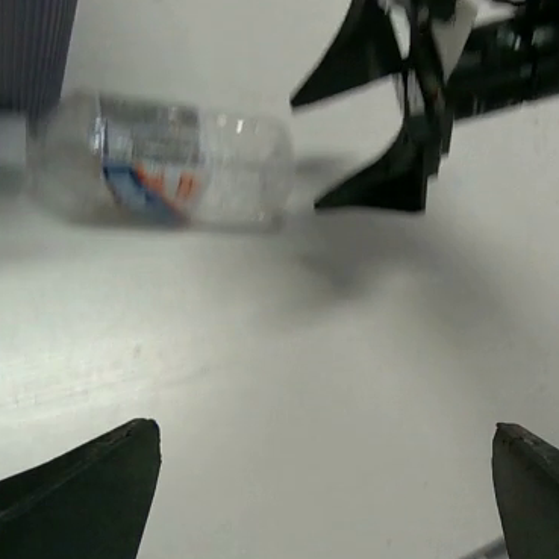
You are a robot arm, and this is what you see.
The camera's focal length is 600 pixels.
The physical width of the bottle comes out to 0.08 meters.
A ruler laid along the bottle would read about 0.19 meters.
